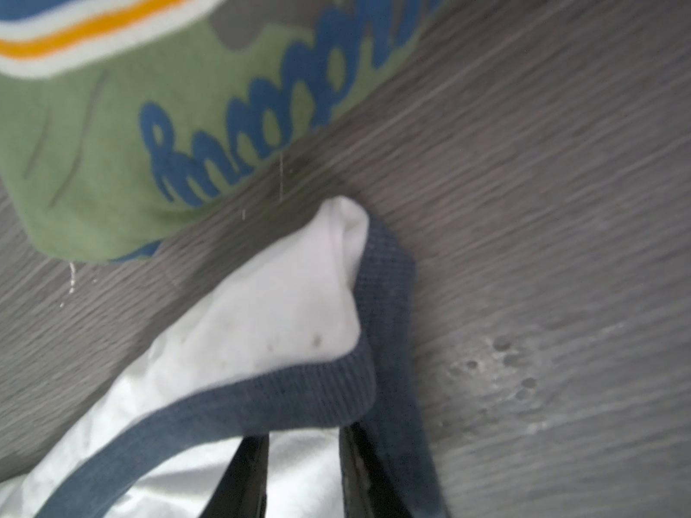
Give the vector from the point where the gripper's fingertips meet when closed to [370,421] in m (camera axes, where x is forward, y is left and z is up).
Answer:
(-0.005, -0.020, 0.005)

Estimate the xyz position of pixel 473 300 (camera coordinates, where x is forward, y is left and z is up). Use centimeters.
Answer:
(8.6, -3.5, -1.1)

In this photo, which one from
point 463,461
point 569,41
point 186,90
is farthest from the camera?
point 463,461

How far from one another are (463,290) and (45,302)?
0.156m

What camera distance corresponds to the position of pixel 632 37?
0.071 m

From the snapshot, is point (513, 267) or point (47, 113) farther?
point (513, 267)

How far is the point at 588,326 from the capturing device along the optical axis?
8.4 centimetres

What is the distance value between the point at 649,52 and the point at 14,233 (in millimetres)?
200

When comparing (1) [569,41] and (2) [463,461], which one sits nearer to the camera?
(1) [569,41]

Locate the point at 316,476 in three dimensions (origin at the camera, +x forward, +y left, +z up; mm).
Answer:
(101, 11, -72)

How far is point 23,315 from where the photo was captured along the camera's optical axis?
106 mm

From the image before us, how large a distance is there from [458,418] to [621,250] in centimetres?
5.9

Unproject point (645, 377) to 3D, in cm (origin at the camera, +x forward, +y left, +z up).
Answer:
(8.5, -7.6, -2.9)

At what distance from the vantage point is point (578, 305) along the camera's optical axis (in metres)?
0.083

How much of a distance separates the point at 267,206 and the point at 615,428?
0.113m

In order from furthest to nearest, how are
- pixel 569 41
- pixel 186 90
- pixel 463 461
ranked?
1. pixel 463 461
2. pixel 569 41
3. pixel 186 90

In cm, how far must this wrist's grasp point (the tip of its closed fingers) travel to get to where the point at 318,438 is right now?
0.8

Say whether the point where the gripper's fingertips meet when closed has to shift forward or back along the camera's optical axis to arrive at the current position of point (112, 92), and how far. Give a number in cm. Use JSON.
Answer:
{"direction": "back", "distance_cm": 4.3}

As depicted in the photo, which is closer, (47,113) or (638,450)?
(47,113)

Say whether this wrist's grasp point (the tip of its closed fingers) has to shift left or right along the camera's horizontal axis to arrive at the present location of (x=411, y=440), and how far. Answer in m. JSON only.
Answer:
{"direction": "right", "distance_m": 0.033}

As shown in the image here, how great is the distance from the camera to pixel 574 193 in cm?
7.8

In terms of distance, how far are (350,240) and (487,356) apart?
5.0 centimetres

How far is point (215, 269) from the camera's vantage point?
93mm

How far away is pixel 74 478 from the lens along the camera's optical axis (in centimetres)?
11.2

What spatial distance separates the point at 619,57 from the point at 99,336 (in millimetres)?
175

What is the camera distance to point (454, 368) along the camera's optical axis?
90 millimetres

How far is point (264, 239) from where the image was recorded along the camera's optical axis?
8.9 centimetres
